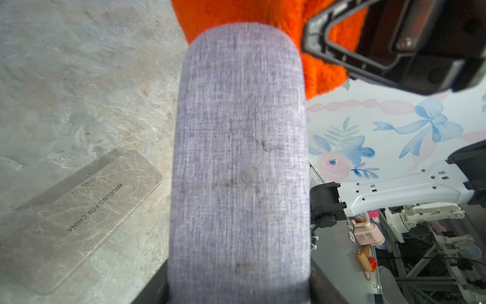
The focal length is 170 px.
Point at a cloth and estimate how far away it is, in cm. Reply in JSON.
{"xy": [240, 255], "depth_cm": 6.1}
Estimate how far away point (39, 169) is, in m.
0.210
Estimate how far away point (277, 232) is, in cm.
6.3
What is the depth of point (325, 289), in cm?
7.2
